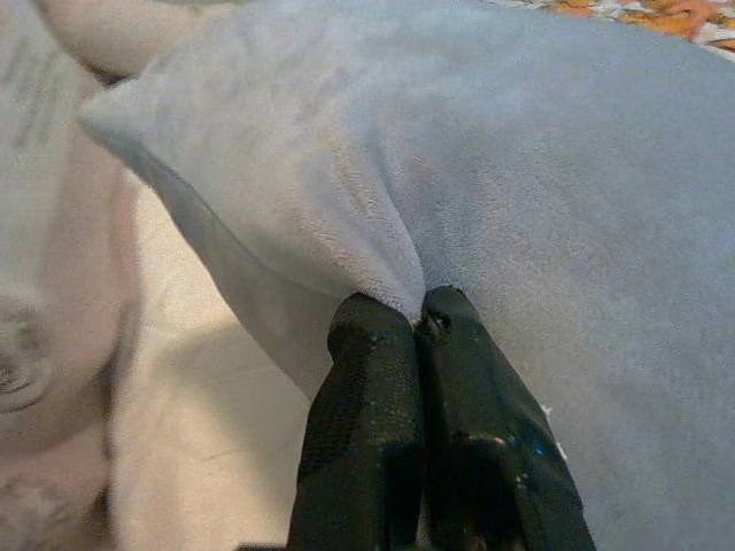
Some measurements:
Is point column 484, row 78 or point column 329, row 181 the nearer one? point column 329, row 181
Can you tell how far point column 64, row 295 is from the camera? 39.6 cm
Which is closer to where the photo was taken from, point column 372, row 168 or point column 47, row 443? point column 372, row 168
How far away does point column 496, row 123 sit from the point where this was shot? 11.6 cm
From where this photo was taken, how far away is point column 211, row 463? 31.0 cm
